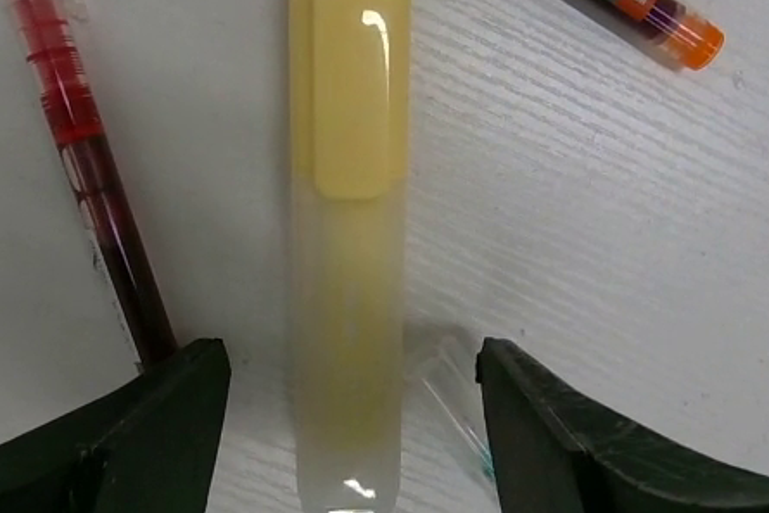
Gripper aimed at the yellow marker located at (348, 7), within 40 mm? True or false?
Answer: false
